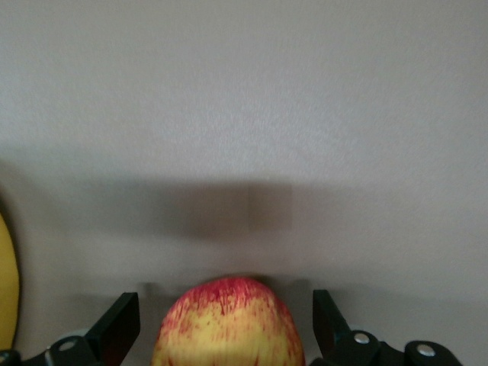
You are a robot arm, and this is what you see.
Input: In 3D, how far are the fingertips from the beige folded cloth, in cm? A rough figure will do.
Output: I don't see any beige folded cloth in this image.
Input: Locate an apple with one point.
Output: (229, 324)
